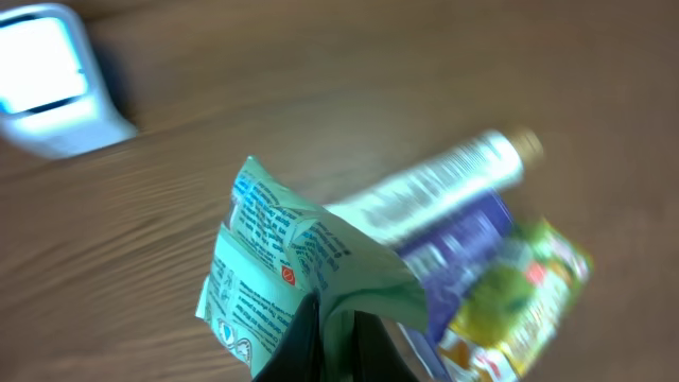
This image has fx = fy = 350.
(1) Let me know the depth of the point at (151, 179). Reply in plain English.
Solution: Along the camera's viewing axis, the point at (151, 179) is 38 centimeters out.
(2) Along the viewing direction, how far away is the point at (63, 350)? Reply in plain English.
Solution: The scene depth at the point at (63, 350) is 36 centimeters.
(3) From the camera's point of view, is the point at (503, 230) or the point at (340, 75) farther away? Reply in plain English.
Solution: Comparing the point at (503, 230) and the point at (340, 75), the more distant object is the point at (340, 75).
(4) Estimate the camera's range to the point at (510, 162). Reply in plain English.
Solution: The camera's distance to the point at (510, 162) comes out to 32 centimeters.
